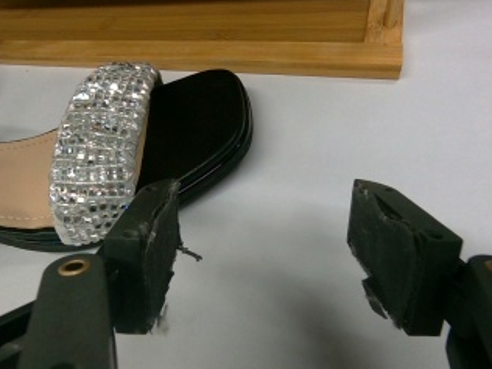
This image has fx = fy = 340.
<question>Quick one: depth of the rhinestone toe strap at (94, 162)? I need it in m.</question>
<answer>0.125 m or so.</answer>
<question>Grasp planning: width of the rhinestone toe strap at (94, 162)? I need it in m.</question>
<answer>My estimate is 0.030 m.</answer>
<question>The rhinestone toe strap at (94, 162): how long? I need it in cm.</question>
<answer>It comes to about 8.4 cm.</answer>
